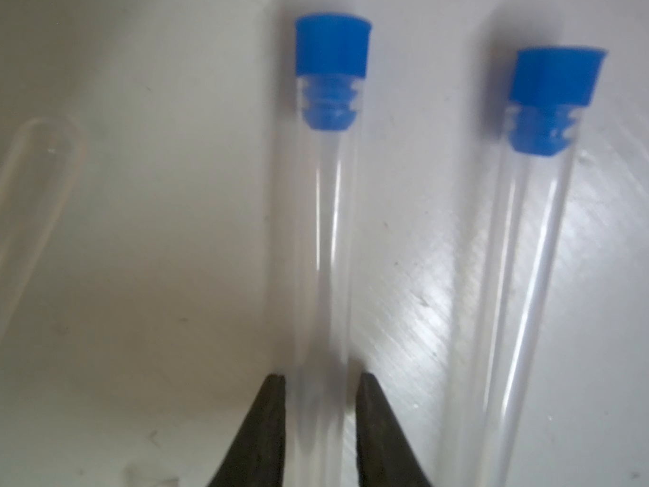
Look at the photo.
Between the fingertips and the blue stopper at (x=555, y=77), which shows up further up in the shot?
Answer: The blue stopper at (x=555, y=77) is further up in the shot.
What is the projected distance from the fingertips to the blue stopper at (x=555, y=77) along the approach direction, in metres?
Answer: Approx. 0.01 metres.
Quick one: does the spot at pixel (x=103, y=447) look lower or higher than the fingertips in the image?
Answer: The spot at pixel (x=103, y=447) is lower in the image.
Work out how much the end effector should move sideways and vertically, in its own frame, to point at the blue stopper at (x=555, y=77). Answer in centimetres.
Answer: It's 5 centimetres to the right and 8 centimetres up.
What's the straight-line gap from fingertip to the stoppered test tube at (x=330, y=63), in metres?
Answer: Estimated at 0.08 metres.
